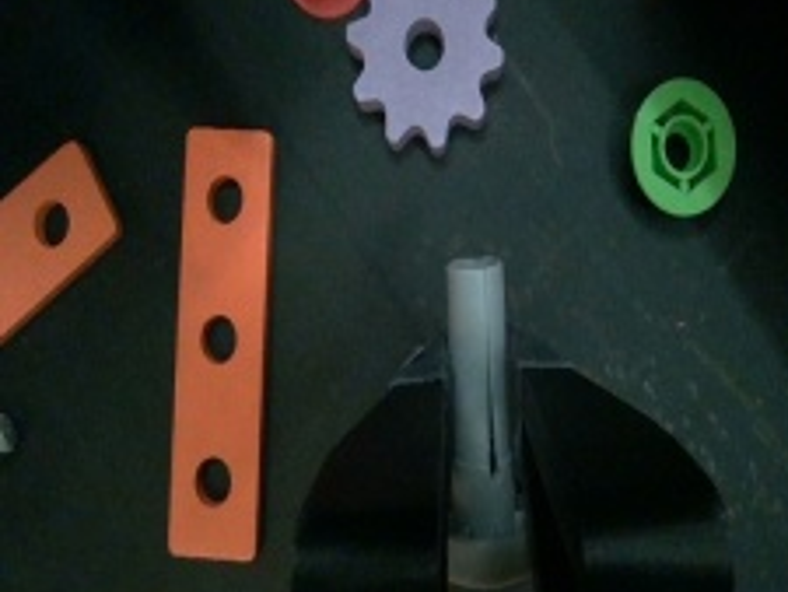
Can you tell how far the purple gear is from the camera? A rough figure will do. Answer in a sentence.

The purple gear sits about 19 cm away.

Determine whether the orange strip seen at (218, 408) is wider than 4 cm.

no

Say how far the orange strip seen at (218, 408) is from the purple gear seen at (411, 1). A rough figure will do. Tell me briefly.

Approximately 12 cm.

